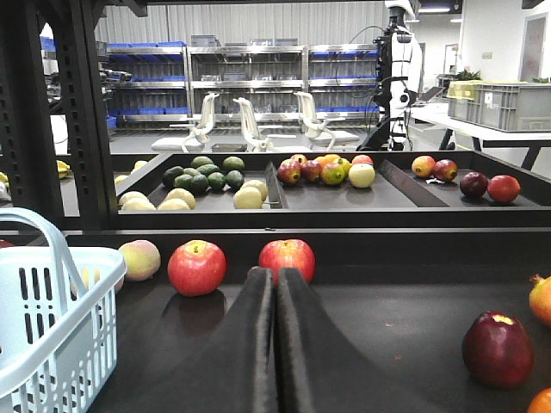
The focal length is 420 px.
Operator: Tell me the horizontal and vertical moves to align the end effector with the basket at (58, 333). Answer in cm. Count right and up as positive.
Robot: (-18.9, -18.2)
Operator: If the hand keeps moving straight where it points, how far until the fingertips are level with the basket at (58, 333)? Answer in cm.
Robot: 21.4
